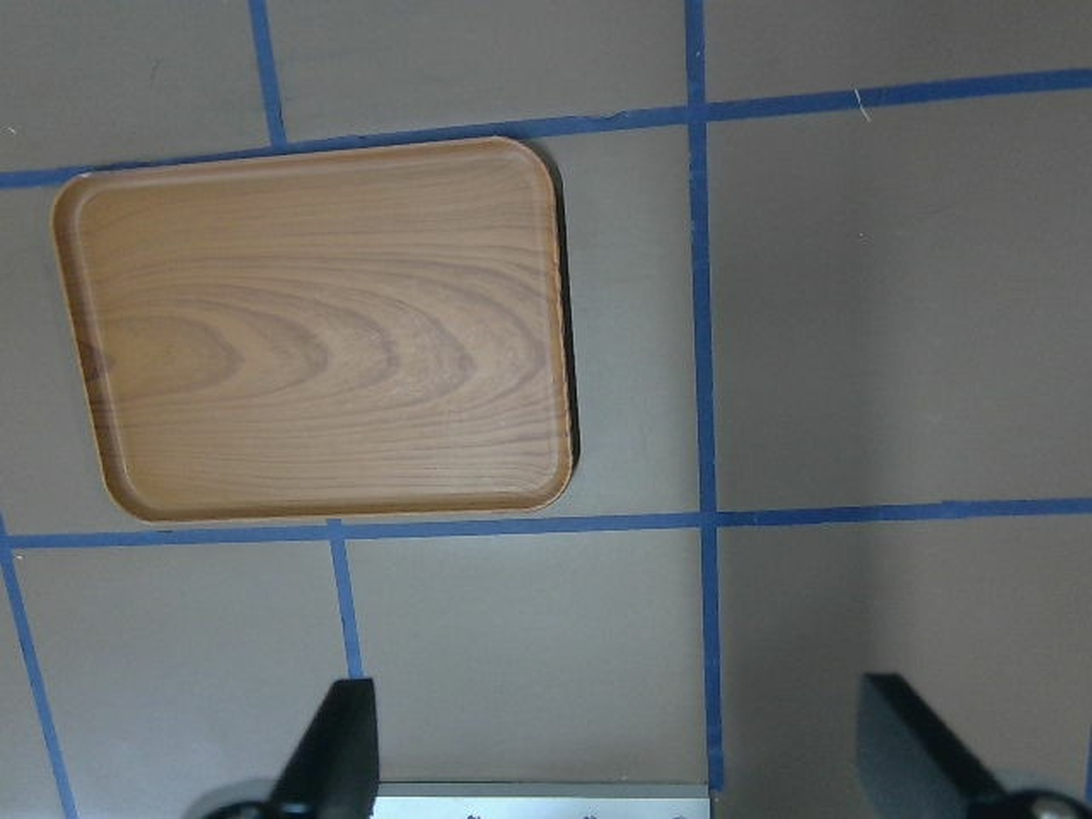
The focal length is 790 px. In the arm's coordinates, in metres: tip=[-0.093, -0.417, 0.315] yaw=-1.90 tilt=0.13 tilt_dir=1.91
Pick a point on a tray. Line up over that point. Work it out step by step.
Tray: at (319, 333)
Going straight down, the gripper lands at: (627, 405)
Offset right in the picture ≈ -0.187 m
Offset up in the picture ≈ 0.046 m
Picture right, in the arm's axes = (cos(yaw), sin(yaw)) = (cos(-1.90), sin(-1.90)) = (-0.323, -0.946)
Picture up, in the arm's axes = (-sin(yaw), cos(yaw)) = (0.946, -0.323)
Move = offset right × picture right + offset up × picture up = -0.187 × (-0.323, -0.946) + 0.046 × (0.946, -0.323) = (0.104, 0.162) m
New position = tip + move = (-0.093, -0.417) + (0.104, 0.162) = (0.011, -0.255) m
Distance to move = √(0.104² + 0.162²) = 0.193 m
Already lined up (within 0.02 m)? 0.193 ≥ 0.02, so no
